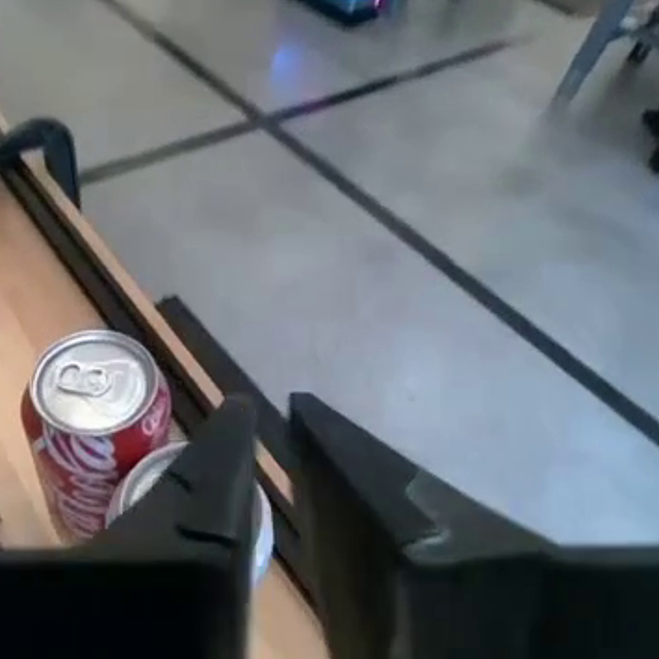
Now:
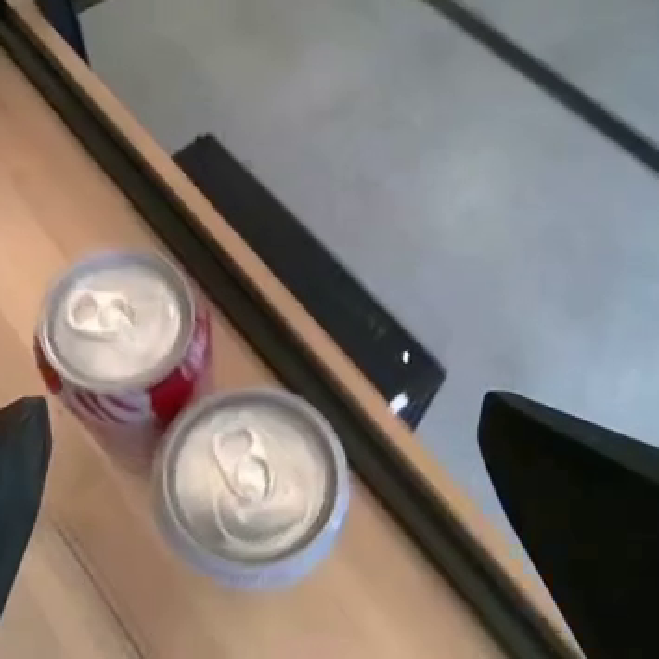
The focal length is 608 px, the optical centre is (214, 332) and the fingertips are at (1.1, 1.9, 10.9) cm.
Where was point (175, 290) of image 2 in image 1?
[144, 368]
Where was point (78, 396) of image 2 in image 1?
[55, 441]
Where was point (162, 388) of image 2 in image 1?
[124, 439]
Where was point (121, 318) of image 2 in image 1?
[98, 381]
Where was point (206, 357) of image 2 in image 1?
[162, 420]
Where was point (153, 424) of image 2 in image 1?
[111, 479]
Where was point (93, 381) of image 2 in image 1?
[70, 427]
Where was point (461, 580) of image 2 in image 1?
out of view
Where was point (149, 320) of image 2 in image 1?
[121, 386]
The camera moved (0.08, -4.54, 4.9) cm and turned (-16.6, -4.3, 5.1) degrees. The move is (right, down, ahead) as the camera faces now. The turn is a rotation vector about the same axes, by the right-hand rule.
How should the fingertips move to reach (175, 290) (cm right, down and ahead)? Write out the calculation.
In image 1: (144, 368)
Lens distortion: small
Without the rotation = (144, 368) rotated by (16.6, 4.3, -5.1) degrees = (185, 194)
Parallax in y = 194 - 290 = -96 px
Pixels from centre = 194 - 332 = -138 px
Depth = (focal length × move down - pixels from centre × move ahead) / parallax = (608 × (-4.54) - (-138) × 4.9) / (-96) = (-2760.32 - (-676.2)) / (-96) = -2084.12 / (-96) = 21.7 cm
Right of the camera = (x - centre x) × depth / focal length = (175 - 214) × 21.7 / 608 = -1.4 cm
Down from the camera = (y - centre y) × depth / focal length = (290 - 332) × 21.7 / 608 = -1.5 cm
From the fingertips = (right, down, depth) - fingertips = (-1.4, -1.5, 21.7) - (1.1, 1.9, 10.9) = (-2.5, -3.4, 10.8) cm
Between the fingers? no
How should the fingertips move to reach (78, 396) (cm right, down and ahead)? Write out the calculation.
In image 1: (55, 441)
Lens distortion: small
Without the rotation = (55, 441) rotated by (16.6, 4.3, -5.1) degrees = (107, 275)
Parallax in y = 275 - 396 = -121 px
Pixels from centre = 275 - 332 = -57 px
Depth = (focal length × move down - pixels from centre × move ahead) / parallax = (608 × (-4.54) - (-57) × 4.9) / (-121) = (-2760.32 - (-279.3)) / (-121) = -2481.02 / (-121) = 20.5 cm
Right of the camera = (x - centre x) × depth / focal length = (78 - 214) × 20.5 / 608 = -4.6 cm
Down from the camera = (y - centre y) × depth / focal length = (396 - 332) × 20.5 / 608 = 2.2 cm
From the fingertips = (right, down, depth) - fingertips = (-4.6, 2.2, 20.5) - (1.1, 1.9, 10.9) = (-5.7, 0.3, 9.6) cm
Between the fingers? no
